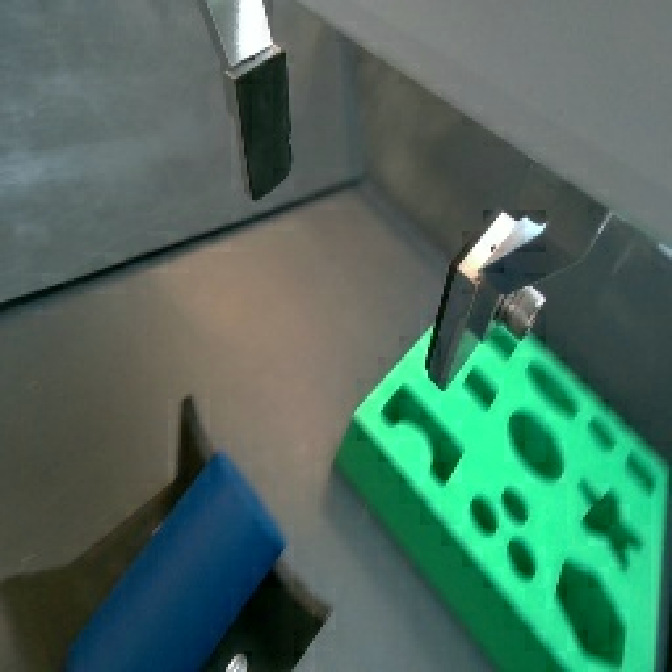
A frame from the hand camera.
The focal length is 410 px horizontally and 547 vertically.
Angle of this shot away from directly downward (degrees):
48
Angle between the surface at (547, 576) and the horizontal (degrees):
2
